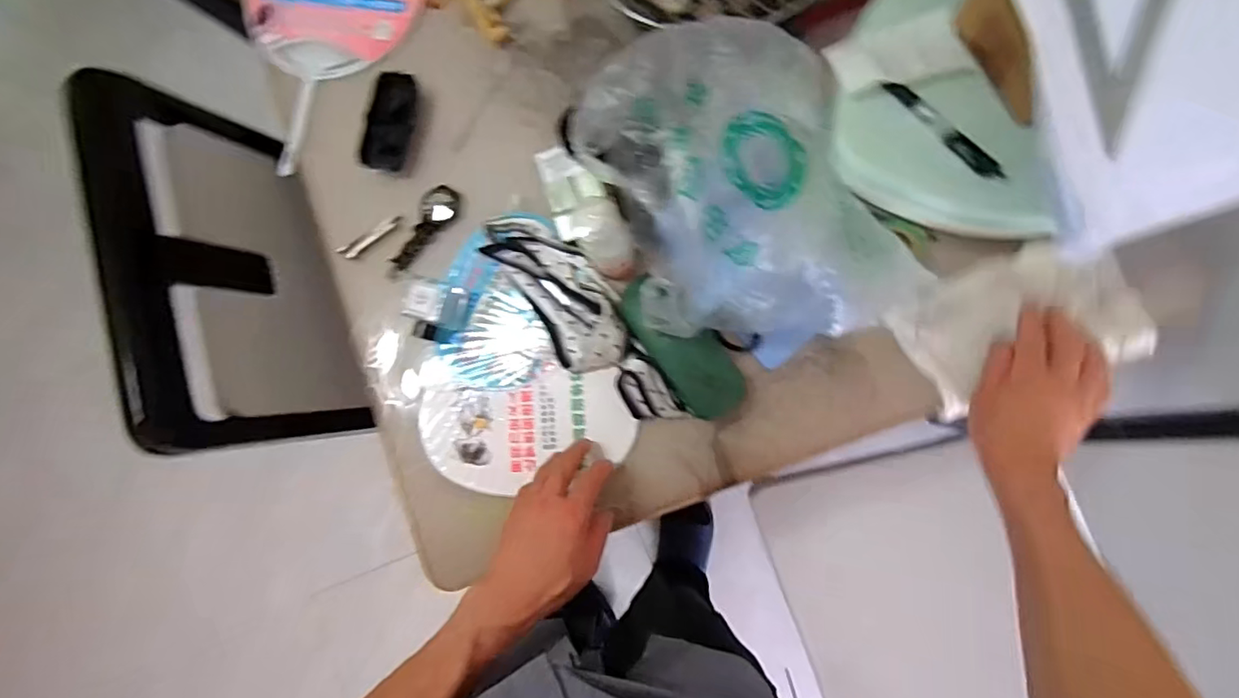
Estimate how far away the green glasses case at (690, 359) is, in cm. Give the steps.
Edges: (633, 281), (732, 412)
Real span across the view ≈ 16.5 cm
Span in the image = √((732 − 633)² + (412 − 281)²) = 164 px
Focal length ≈ 580 px
Depth = focal length × real span ÷ span in the image = 580 × 16.5 ÷ 164 = 58.4 cm
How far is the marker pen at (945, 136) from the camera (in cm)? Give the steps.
Edges: (885, 82), (1000, 179)
Real span across the view ≈ 12.8 cm
Span in the image = √((1000 − 885)² + (179 − 82)²) = 150 px
Depth = focal length × real span ÷ span in the image = 580 × 12.8 ÷ 150 = 49.5 cm
